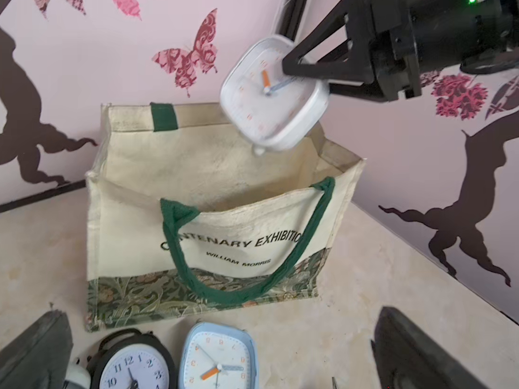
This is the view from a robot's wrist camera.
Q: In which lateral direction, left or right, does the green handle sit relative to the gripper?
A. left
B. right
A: A
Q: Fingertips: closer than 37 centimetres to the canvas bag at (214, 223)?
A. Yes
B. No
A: A
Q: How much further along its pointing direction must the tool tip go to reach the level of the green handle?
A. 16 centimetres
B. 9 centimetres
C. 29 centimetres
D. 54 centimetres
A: A
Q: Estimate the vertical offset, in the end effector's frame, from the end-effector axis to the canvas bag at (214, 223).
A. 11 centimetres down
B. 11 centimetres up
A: A
